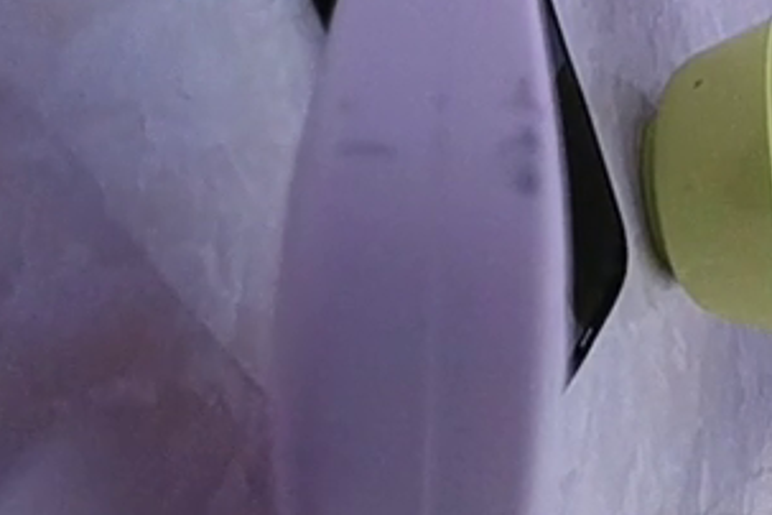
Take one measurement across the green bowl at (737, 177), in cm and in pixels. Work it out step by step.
Real span ≈ 9.3 cm
Opposite edges: (721, 42), (752, 324)
Span in pixels = √((752 - 721)² + (324 - 42)²) = 284 px
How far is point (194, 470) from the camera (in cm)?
13.1
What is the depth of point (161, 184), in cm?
13.3
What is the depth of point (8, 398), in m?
0.11
